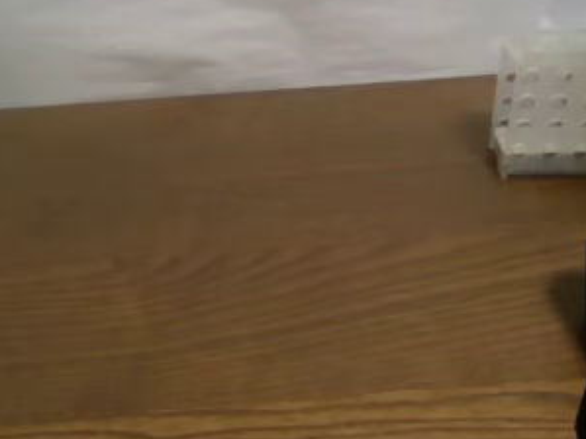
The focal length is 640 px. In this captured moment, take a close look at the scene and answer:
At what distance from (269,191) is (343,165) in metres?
0.067

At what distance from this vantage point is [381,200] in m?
0.459

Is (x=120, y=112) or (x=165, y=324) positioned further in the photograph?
(x=120, y=112)

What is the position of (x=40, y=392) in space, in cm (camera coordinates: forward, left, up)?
(32.7, 13.0, -8.9)

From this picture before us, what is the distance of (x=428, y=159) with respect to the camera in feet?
1.658

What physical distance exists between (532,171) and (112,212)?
313mm

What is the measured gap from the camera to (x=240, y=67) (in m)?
0.618

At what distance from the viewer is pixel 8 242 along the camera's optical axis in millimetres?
435

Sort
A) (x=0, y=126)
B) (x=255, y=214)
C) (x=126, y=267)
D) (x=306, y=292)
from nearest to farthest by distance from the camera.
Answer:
1. (x=306, y=292)
2. (x=126, y=267)
3. (x=255, y=214)
4. (x=0, y=126)

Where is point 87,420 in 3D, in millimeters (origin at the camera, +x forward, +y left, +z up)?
(312, 100, -97)

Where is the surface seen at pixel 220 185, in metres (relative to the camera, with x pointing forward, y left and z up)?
(0.486, 0.056, 0.027)

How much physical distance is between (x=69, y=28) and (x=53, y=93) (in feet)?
0.234

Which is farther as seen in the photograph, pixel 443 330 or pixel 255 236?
pixel 255 236

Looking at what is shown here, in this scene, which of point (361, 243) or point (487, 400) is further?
point (361, 243)

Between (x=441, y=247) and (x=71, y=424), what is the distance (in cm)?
24.1

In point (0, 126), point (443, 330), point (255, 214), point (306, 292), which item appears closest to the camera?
point (443, 330)

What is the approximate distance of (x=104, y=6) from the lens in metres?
0.572

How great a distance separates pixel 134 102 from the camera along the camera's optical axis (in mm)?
621

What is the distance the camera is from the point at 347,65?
0.626 meters

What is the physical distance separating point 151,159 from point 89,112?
0.130 metres

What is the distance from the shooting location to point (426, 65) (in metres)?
0.632

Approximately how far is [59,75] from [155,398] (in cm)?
40.2

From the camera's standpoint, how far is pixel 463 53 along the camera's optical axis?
62.8 cm
